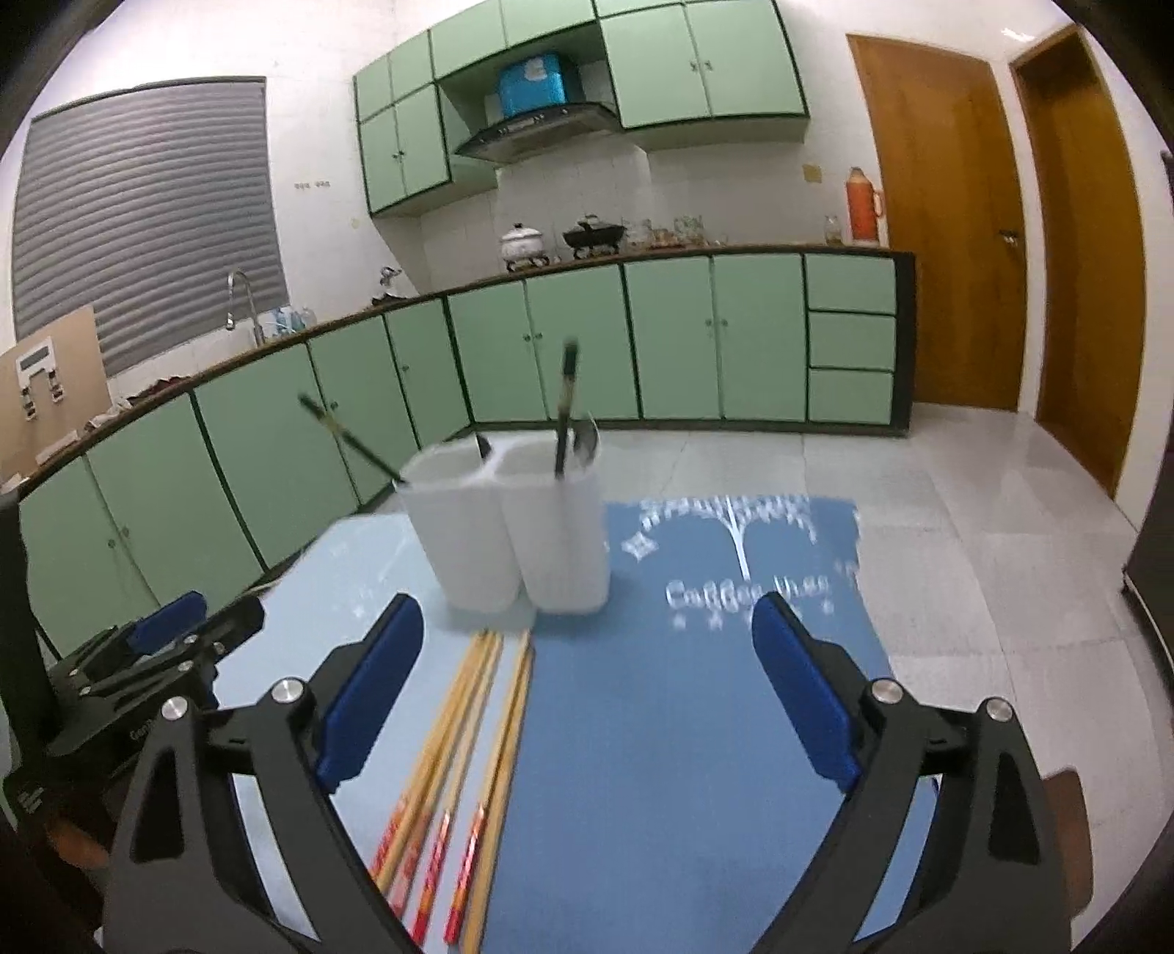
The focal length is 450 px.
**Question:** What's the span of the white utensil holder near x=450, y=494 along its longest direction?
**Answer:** 147 mm

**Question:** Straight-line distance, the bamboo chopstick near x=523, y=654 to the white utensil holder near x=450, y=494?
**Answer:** 124 mm

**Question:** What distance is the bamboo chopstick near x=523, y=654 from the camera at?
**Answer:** 304 mm

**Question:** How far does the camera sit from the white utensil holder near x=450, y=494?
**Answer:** 298 mm

